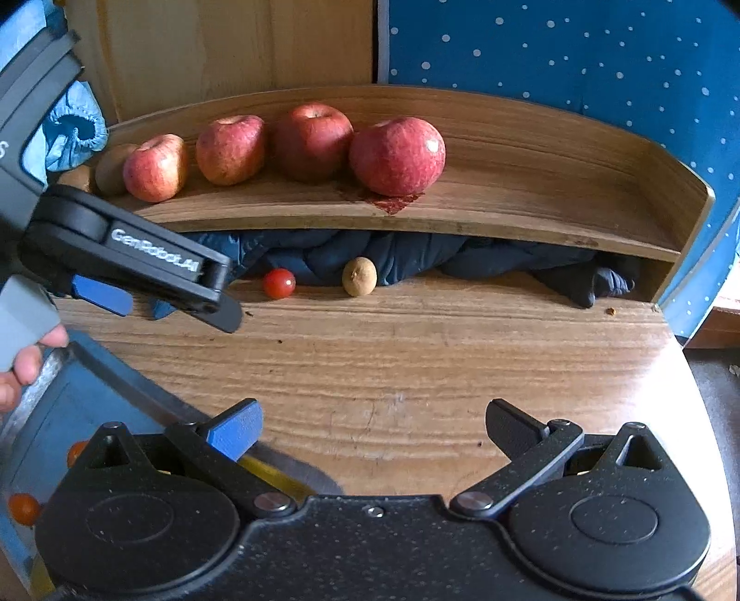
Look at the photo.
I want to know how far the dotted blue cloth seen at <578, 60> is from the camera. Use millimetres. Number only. 205
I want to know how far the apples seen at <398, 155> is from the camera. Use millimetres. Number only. 208
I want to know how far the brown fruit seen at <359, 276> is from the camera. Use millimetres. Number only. 252
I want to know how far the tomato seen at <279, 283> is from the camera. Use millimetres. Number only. 257
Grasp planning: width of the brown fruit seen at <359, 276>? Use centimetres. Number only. 2.7
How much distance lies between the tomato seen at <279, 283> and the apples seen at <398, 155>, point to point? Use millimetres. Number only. 129
